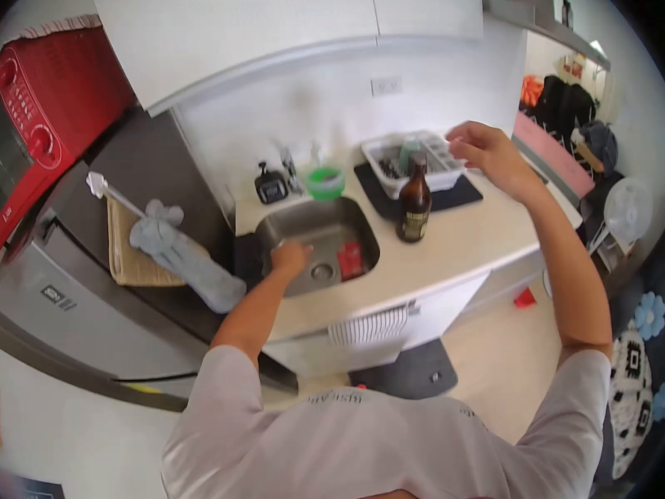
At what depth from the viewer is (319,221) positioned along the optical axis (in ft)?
3.122

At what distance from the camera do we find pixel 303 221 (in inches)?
37.12

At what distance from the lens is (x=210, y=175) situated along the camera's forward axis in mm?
866

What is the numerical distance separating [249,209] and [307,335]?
514 mm

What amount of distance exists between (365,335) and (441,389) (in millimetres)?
835

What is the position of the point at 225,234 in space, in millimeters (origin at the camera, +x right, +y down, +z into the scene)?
(-369, -53, 831)

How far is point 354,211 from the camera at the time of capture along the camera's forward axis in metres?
0.949

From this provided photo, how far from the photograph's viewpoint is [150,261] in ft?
1.183

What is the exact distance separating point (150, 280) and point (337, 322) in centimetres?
48.3

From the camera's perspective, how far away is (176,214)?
0.387 m

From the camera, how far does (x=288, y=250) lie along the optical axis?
1.882ft

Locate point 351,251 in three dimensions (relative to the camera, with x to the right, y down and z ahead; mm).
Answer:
(69, 6, 948)

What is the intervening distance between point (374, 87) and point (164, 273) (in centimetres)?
83.9

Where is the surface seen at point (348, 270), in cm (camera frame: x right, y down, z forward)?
(5.7, 7.7, 91.5)

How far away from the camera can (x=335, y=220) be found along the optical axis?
3.137 feet

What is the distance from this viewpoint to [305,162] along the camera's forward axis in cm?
89.4
